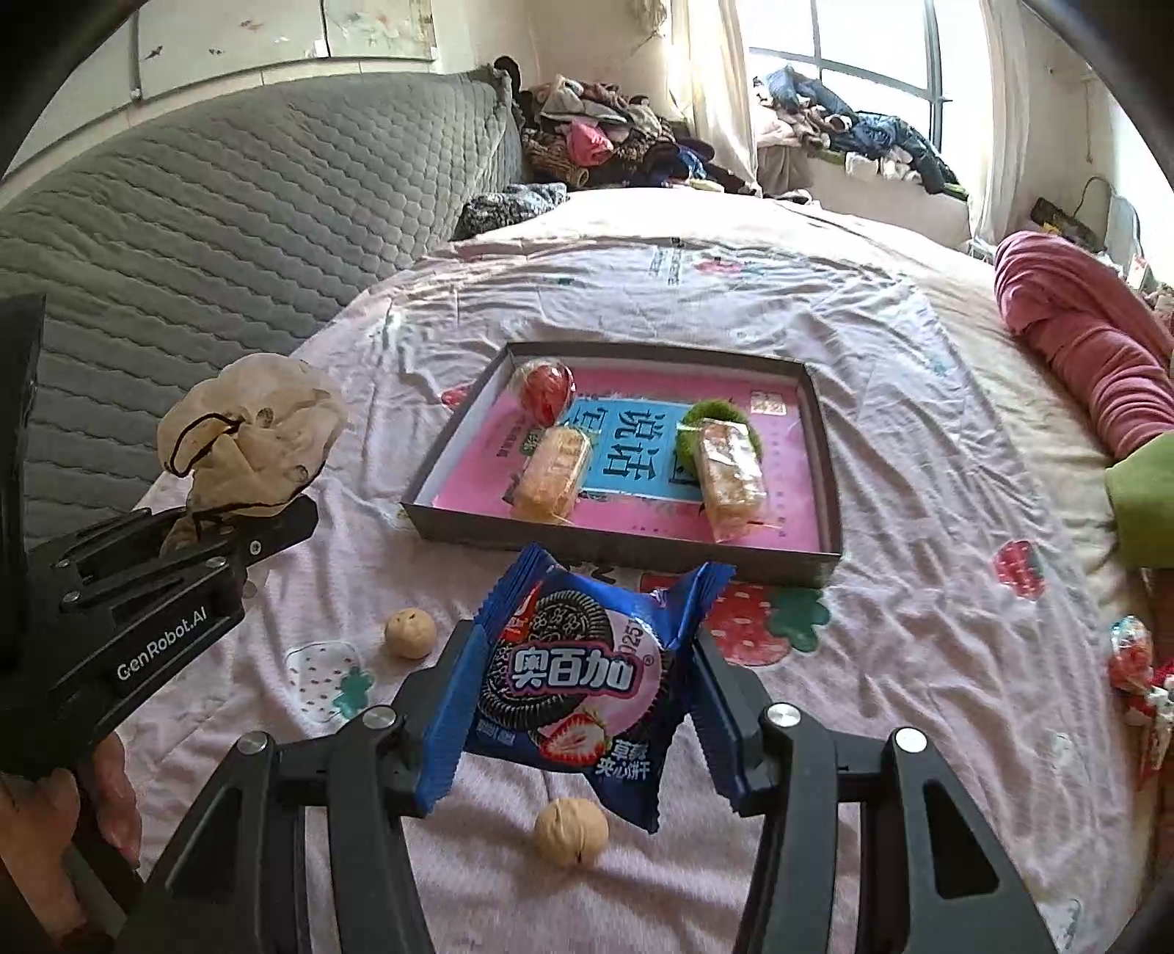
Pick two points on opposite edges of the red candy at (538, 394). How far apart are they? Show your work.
Physical size ≈ 4.6 cm
Edge pixels: (519, 399), (573, 385)
Size in the image = √((573 - 519)² + (399 - 385)²) = 56 px
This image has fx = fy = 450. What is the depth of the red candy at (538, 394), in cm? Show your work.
Depth = focal length × physical size / size in the image = 450 × 4.6 / 56 = 37.0 cm
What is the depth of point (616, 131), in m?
1.296
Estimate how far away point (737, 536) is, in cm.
27.6
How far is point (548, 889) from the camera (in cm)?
15.5
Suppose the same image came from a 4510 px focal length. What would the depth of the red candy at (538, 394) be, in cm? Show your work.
Depth = focal length × physical size / size in the image = 4510 × 4.6 / 56 = 370.5 cm
